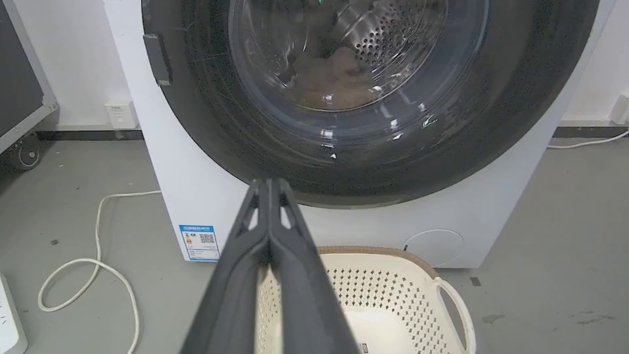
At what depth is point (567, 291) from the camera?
0.685m

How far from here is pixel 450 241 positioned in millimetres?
627

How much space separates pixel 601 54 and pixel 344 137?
96.9 centimetres

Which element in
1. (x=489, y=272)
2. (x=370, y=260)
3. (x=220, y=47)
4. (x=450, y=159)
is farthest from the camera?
(x=489, y=272)

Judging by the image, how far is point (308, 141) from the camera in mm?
475

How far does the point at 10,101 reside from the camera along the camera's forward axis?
0.810 metres

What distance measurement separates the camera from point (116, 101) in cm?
100.5

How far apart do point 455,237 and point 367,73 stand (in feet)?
1.175

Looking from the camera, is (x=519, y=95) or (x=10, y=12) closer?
(x=519, y=95)

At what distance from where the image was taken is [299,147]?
1.533ft

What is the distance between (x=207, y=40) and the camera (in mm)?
374

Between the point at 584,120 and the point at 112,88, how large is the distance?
5.138 ft

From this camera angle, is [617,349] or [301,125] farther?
[617,349]

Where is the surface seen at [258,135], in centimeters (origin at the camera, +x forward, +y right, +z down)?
(45.1, -8.0, -6.0)

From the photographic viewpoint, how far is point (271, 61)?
17.29 inches

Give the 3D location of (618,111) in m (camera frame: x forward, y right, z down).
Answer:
(1.083, 0.979, -0.211)

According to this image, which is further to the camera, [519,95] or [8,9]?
[8,9]

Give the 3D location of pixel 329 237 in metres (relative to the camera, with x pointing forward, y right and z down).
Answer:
(0.612, 0.027, 0.115)

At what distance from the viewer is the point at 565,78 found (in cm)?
38.0

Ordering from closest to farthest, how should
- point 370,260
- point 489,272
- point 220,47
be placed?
point 220,47, point 370,260, point 489,272

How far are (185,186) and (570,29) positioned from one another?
55.3 cm

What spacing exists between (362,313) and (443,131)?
0.372 metres

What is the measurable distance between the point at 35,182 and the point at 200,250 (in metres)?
0.731
